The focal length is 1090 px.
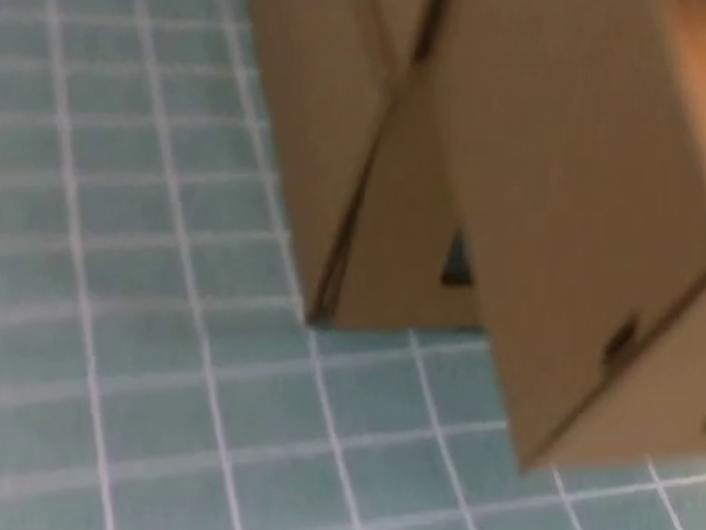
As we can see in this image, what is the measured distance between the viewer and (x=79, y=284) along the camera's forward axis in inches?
19.47

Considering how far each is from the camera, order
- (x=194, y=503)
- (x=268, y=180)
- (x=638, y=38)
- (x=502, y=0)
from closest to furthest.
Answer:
(x=638, y=38) < (x=502, y=0) < (x=194, y=503) < (x=268, y=180)

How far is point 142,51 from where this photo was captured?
60.4 cm

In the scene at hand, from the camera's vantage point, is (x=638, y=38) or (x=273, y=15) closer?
(x=638, y=38)

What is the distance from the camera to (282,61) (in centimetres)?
56.4

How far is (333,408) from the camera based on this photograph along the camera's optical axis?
0.481m

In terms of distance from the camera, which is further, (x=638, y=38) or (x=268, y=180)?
(x=268, y=180)

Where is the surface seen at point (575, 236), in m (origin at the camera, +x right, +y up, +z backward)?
(0.060, 0.008, -0.293)

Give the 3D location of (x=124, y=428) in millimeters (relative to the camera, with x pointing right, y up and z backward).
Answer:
(-94, -68, -454)

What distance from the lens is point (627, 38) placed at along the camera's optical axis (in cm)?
26.6

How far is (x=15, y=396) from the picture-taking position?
1.488 feet

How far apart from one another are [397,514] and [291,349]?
0.091 metres

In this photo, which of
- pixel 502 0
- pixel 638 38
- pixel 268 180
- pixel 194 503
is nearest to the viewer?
pixel 638 38

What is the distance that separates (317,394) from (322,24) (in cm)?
16.5

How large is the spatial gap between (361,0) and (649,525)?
0.844 feet

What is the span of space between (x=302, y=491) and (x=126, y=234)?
0.154 meters

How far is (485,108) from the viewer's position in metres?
0.346

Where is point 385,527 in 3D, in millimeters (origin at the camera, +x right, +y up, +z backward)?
(13, -109, -450)

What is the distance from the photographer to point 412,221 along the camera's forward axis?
0.455 meters

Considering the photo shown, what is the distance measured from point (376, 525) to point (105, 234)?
0.616 ft

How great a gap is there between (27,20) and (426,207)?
0.276 metres

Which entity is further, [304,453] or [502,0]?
[304,453]

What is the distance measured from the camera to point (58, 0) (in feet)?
2.021
